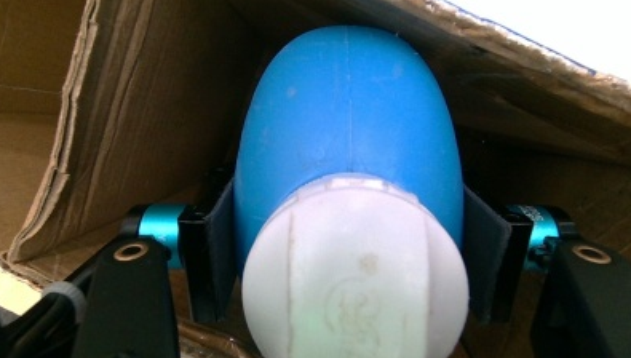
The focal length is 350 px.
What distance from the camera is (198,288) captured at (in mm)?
79

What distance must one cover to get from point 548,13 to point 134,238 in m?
0.26

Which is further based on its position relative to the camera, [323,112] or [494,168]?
[494,168]

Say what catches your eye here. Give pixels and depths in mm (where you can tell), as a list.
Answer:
- cap (357, 275): 55 mm
- box (90, 107)
- bottle (350, 138): 74 mm

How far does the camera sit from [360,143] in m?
0.07

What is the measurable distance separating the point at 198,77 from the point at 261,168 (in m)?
0.10

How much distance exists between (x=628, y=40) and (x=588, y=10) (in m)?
0.03

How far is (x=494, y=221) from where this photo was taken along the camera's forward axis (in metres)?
0.08

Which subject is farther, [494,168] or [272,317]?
[494,168]

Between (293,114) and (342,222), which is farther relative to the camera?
(293,114)

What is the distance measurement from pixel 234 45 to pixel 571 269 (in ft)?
0.56

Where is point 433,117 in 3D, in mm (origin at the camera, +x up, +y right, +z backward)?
(15, 28, -83)

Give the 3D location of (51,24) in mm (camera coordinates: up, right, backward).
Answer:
(89, -152, -194)

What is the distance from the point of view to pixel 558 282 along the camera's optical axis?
2.64 inches

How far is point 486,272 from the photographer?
3.20 inches

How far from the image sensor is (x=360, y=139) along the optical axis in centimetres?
7.4

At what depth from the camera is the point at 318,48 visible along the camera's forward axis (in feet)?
0.29

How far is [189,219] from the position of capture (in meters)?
0.07
